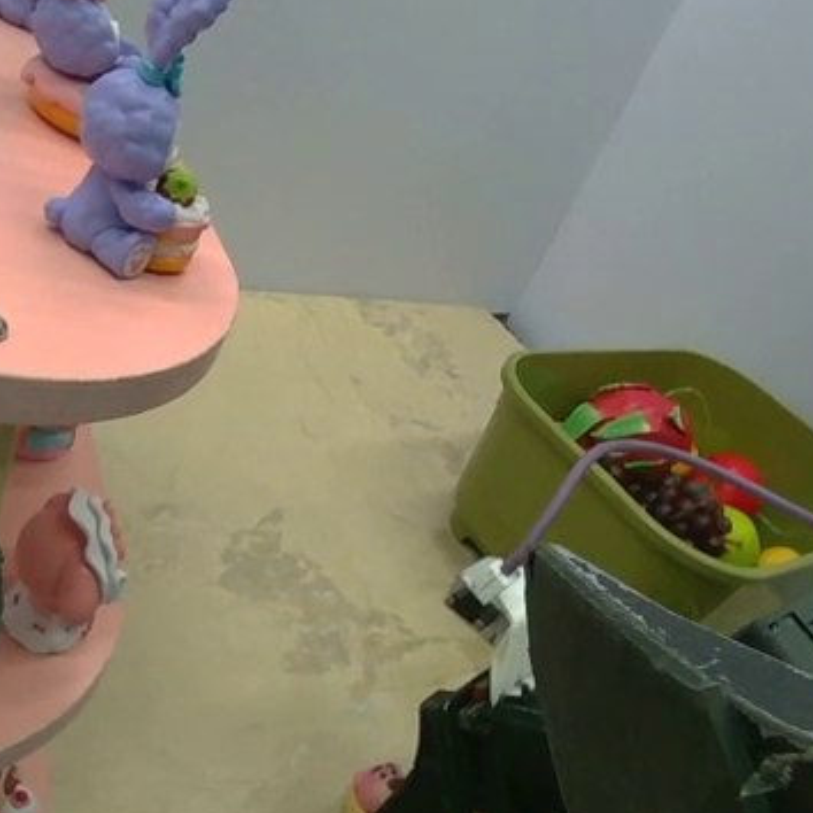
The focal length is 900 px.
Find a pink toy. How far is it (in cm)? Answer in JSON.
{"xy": [72, 552], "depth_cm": 33.2}
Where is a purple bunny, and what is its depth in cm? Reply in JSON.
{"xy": [113, 214], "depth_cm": 26.9}
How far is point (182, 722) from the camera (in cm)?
57.8
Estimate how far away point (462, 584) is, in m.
0.486
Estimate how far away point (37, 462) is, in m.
0.438
